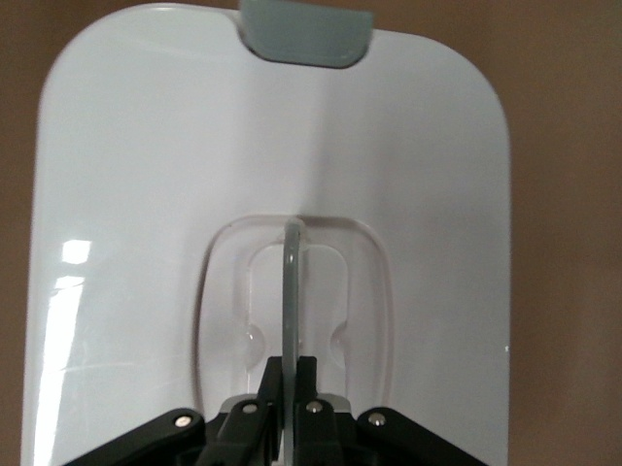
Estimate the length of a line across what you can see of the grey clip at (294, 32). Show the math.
Real size ≈ 7.4 cm
Endpoints: (242, 26), (368, 42)
Size in pixels = √((368 - 242)² + (42 - 26)²) = 127 px
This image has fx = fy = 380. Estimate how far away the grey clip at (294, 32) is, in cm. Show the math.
Distance = focal length · real size / size in pixels = 380 · 7.4 / 127 = 22.1 cm
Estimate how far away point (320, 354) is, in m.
0.222
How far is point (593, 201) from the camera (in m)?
0.391
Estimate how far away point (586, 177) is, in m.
0.389
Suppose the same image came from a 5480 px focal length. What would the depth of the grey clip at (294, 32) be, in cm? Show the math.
Distance = focal length · real size / size in pixels = 5480 · 7.4 / 127 = 319.3 cm
